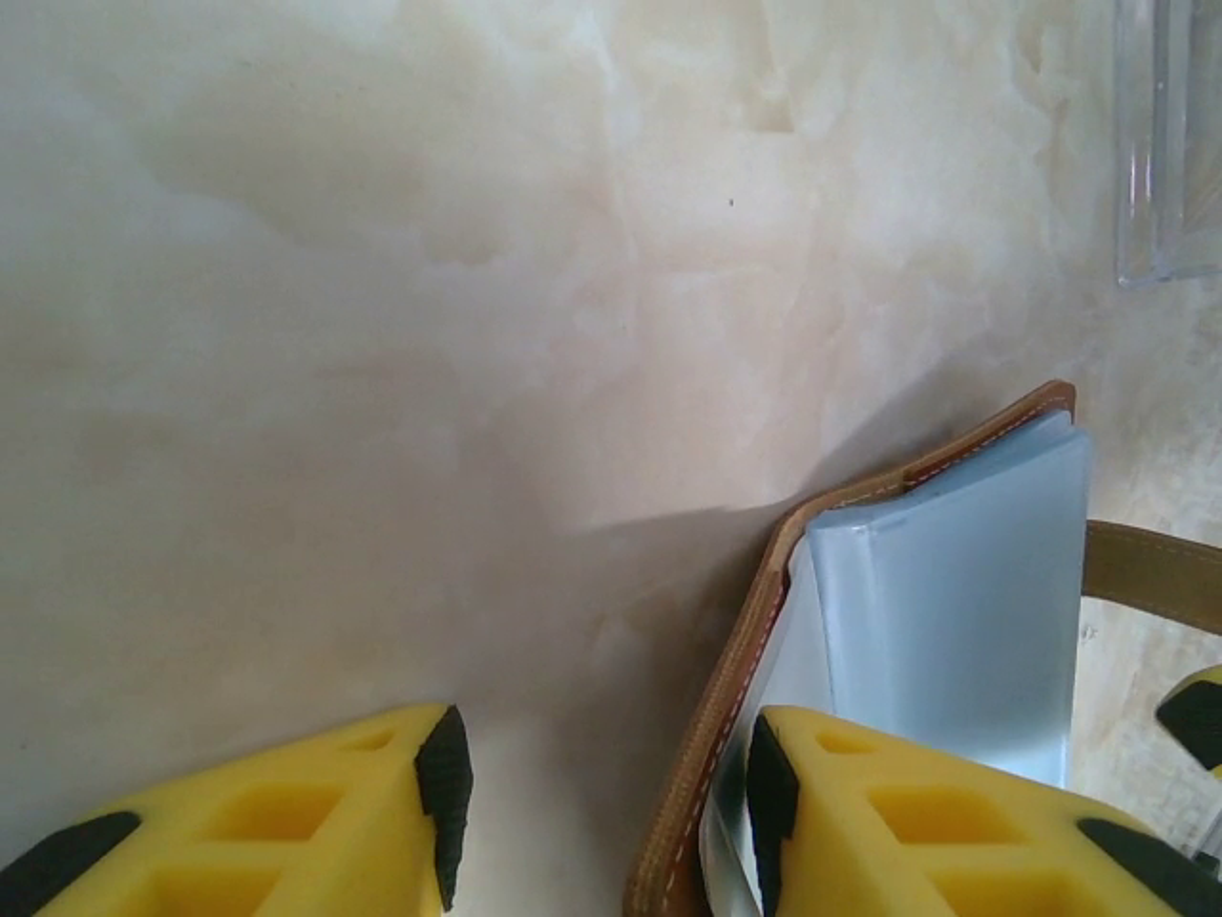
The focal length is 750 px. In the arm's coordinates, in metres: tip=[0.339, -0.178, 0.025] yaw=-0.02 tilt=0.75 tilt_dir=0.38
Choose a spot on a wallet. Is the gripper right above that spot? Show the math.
Wallet: at (1159, 574)
Where the gripper would land: (605, 739)
Offset right in the picture ~ 0.139 m
Offset up in the picture ~ -0.002 m
Picture right, in the arm's axes = (cos(yaw), sin(yaw)) = (cos(-0.02), sin(-0.02)) = (1.000, -0.020)
Picture up, in the arm's axes = (-sin(yaw), cos(yaw)) = (0.020, 1.000)
Move = offset right * picture right + offset up * picture up = 0.139 * (1.000, -0.020) + (-0.002) * (0.020, 1.000) = (0.139, -0.005) m
New position = tip + move = (0.339, -0.178) + (0.139, -0.005) = (0.478, -0.183) m
Distance to move = sqrt(0.139**2 + (-0.005)**2) = 0.139 m
Lined up (within 0.02 m)? 0.139 >= 0.02, so no
